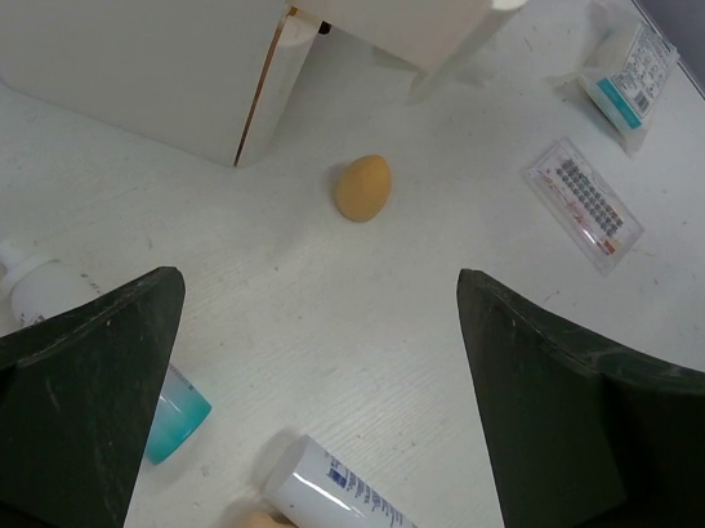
Prompt: Reading this image like a line of English text, which would you reach first, the teal cap at pixel x=175, y=420 or the white tube at pixel x=334, y=496? Format: JSON
Response: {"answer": "the teal cap"}

Prompt: If the teal cap at pixel x=175, y=420 and the white tube at pixel x=334, y=496 were both pushed rightward across the camera's view, which of the teal cap at pixel x=175, y=420 or the white tube at pixel x=334, y=496 would be in the lead? Format: JSON
Response: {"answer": "the white tube"}

